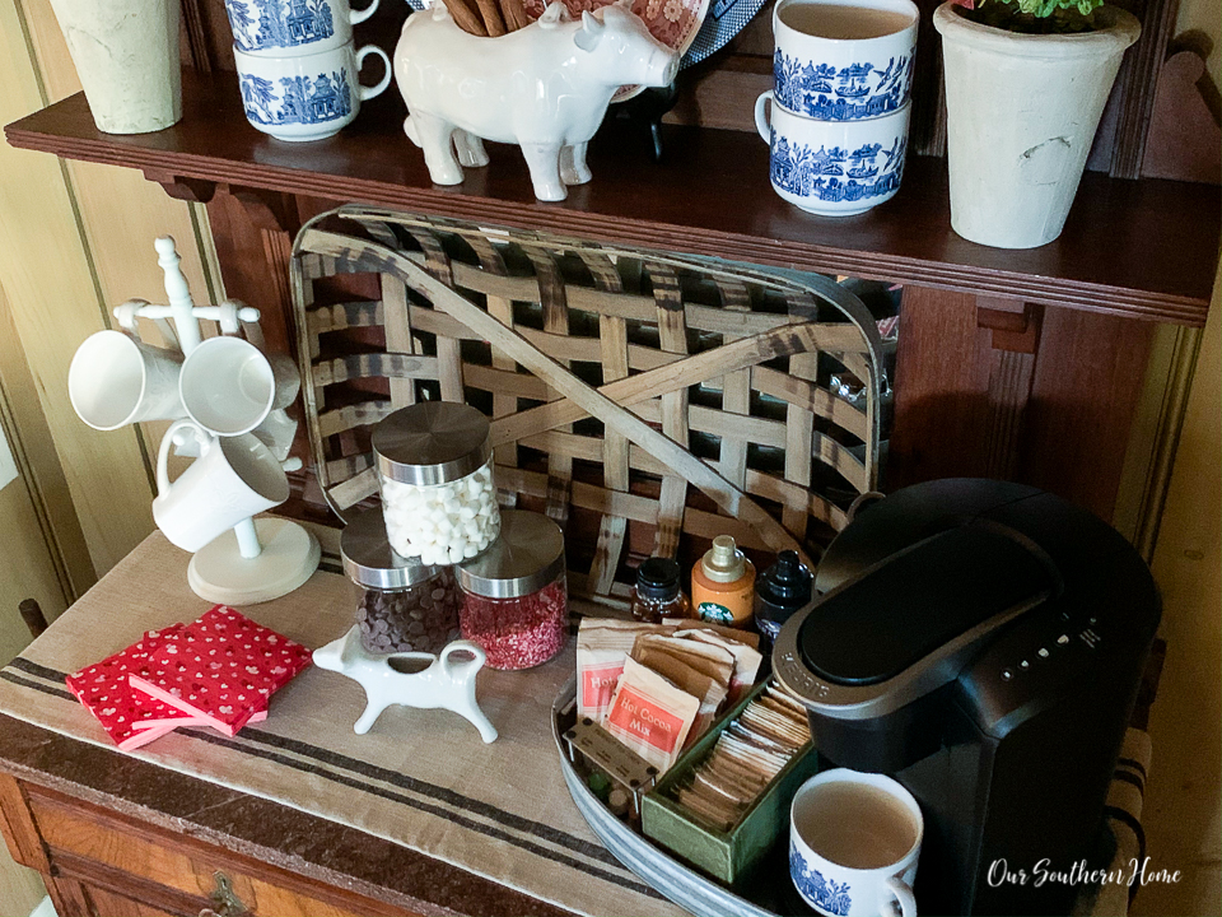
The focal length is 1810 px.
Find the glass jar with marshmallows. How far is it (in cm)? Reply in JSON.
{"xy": [437, 482], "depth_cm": 141.8}
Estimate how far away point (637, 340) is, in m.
1.49
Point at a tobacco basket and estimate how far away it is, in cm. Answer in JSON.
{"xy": [592, 383], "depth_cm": 152.9}
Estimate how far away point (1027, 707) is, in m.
1.13
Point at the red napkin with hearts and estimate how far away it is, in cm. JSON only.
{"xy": [190, 679], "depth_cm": 145.7}
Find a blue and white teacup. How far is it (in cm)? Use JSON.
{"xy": [306, 91], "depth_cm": 133.2}
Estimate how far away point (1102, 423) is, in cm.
135.4
